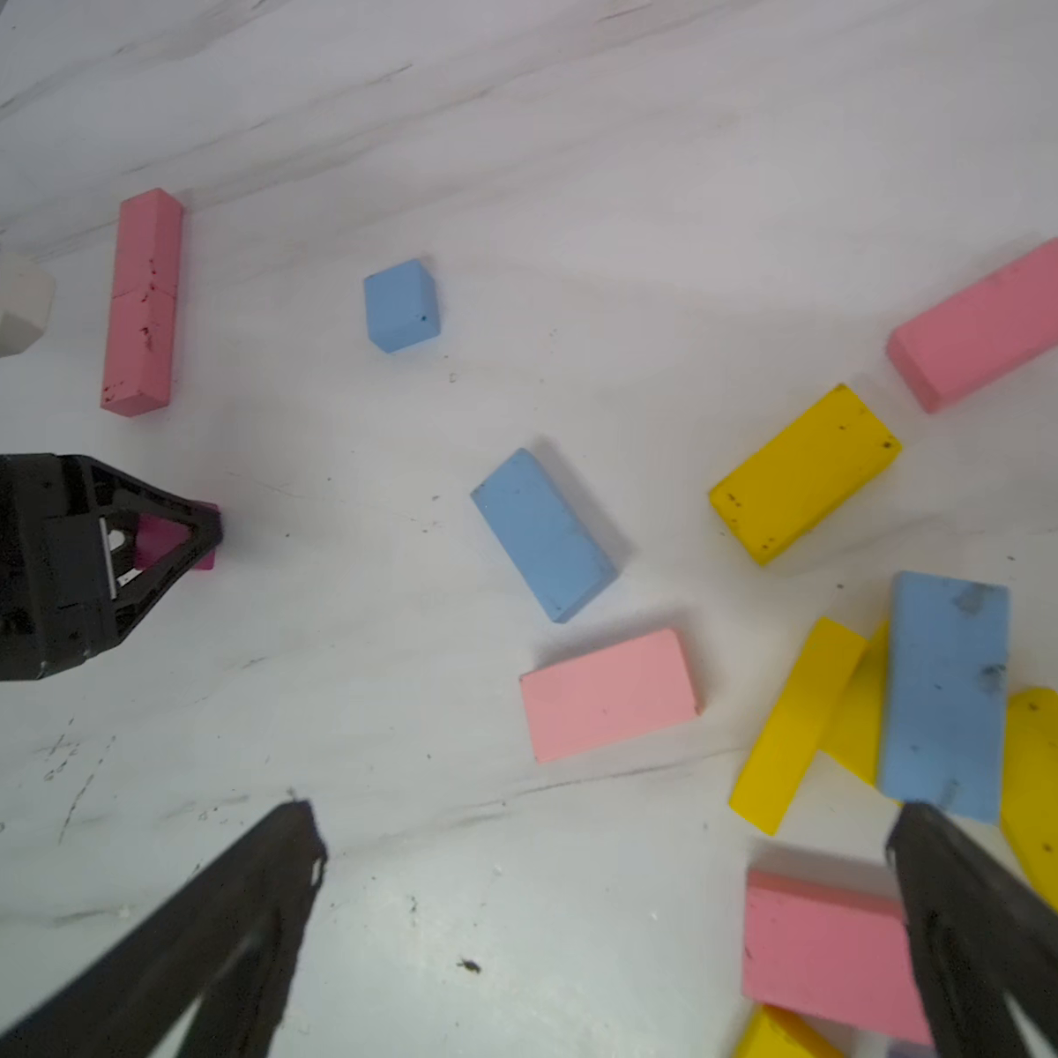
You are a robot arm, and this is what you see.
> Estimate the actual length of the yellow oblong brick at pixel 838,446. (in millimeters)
62 millimetres
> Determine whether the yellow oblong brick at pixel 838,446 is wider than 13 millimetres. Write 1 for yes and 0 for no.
1
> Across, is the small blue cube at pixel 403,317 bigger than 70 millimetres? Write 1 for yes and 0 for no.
0
